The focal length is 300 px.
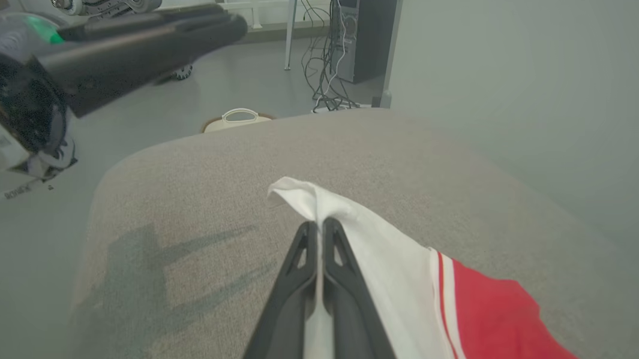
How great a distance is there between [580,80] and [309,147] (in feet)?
1.53

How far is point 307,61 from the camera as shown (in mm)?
2059

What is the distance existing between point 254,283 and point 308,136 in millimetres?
262

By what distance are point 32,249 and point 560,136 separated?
1223mm

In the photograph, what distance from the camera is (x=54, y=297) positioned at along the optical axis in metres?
0.60

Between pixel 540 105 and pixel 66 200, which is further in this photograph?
pixel 66 200

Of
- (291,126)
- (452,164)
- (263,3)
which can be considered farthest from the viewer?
(263,3)

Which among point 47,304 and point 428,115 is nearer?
point 47,304

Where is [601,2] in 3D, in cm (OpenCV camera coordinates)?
(42.4, -26.7, 44.7)

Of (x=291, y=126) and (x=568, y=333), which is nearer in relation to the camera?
(x=568, y=333)

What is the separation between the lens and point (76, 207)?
0.86 meters

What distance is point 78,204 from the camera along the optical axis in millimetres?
868

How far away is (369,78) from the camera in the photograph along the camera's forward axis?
6.022ft

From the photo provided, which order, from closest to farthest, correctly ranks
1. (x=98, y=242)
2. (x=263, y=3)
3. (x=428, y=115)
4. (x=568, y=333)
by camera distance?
1. (x=568, y=333)
2. (x=98, y=242)
3. (x=428, y=115)
4. (x=263, y=3)

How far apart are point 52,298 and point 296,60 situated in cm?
187.1

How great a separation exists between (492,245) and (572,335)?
0.09m

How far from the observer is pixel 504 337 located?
7.40 inches

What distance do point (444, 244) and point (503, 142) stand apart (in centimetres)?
48.2

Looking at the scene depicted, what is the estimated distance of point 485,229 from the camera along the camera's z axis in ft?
0.97

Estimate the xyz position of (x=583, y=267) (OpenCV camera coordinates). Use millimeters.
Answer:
(243, 80, 262)

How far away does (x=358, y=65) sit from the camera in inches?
66.31

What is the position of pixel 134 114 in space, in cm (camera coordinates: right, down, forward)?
(-93.1, -32.5, 149.6)

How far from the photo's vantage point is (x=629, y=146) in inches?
17.77
